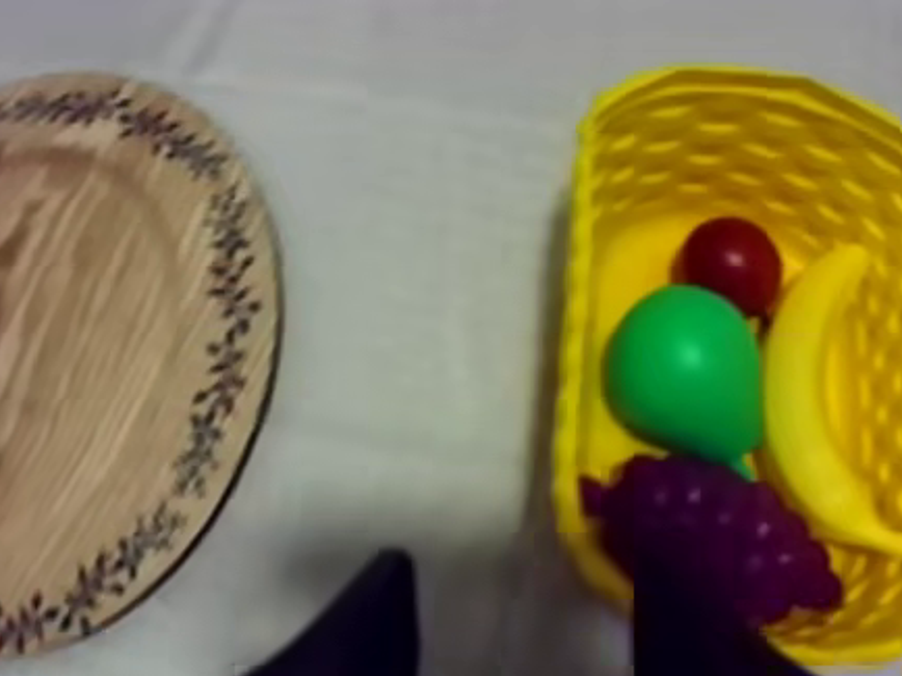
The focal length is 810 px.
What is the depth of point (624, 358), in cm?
31.4
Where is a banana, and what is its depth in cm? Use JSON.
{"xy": [797, 404], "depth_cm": 32.5}
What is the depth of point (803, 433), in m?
0.321
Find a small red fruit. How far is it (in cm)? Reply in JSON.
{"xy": [730, 261], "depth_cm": 33.5}
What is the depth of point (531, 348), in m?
0.356
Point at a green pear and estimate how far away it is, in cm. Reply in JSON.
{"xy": [682, 371], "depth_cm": 30.6}
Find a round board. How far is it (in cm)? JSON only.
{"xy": [11, 342], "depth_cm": 32.1}
